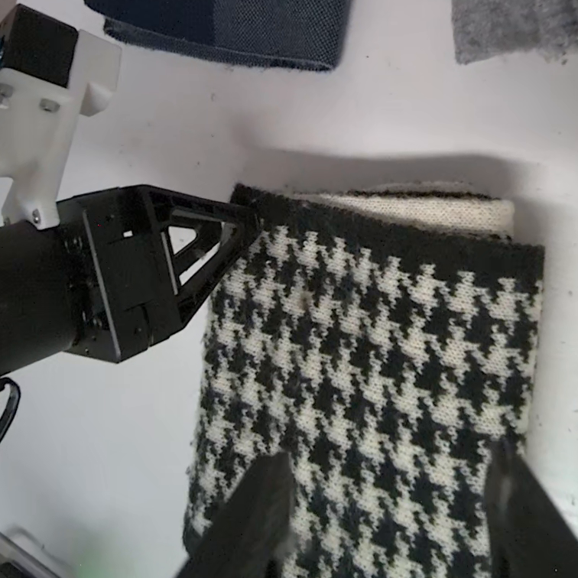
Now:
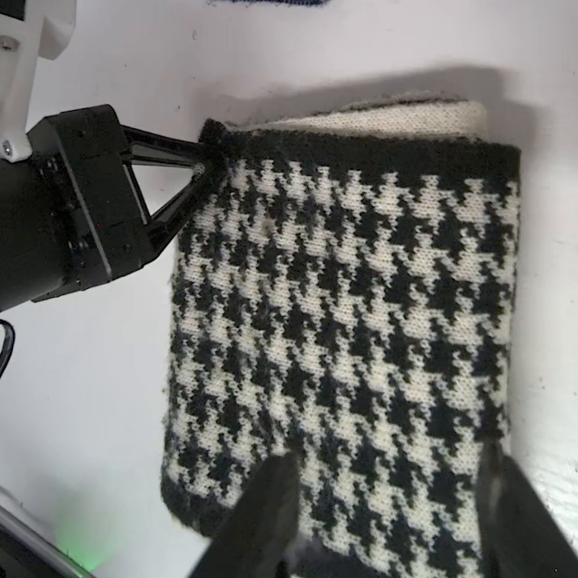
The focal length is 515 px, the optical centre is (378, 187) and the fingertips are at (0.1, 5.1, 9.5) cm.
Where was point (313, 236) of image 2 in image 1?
[347, 313]
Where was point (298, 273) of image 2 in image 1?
[331, 348]
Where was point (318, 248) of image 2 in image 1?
[352, 326]
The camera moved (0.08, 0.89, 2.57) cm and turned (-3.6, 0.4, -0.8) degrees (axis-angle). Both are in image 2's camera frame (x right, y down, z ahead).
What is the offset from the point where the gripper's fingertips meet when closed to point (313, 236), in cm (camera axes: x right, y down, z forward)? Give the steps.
Match in image 1: (347, 313)
Lens distortion: small, but non-square pixels can throw off triangulation
Depth ~ 25.4 cm
Right of the camera = (x - centre x) * depth / focal length = (313 - 378) * 25.4 / 515 = -3.2 cm
Down from the camera = (y - centre y) * depth / focal length = (236 - 187) * 25.4 / 515 = 2.4 cm
Offset = (right, down, depth) - fingertips = (-3.2, 2.4, 25.4) - (0.1, 5.1, 9.5) = (-3.3, -2.7, 15.9) cm
Between the fingers? no
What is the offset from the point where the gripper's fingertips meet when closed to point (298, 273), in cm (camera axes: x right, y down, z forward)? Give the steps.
Match in image 1: (331, 348)
Lens distortion: small, but non-square pixels can throw off triangulation
Depth ~ 25.7 cm
Right of the camera ~ -4.0 cm
Down from the camera ~ 4.0 cm
Offset = (right, down, depth) - fingertips = (-4.0, 4.0, 25.7) - (0.1, 5.1, 9.5) = (-4.1, -1.1, 16.2) cm
Between the fingers? no
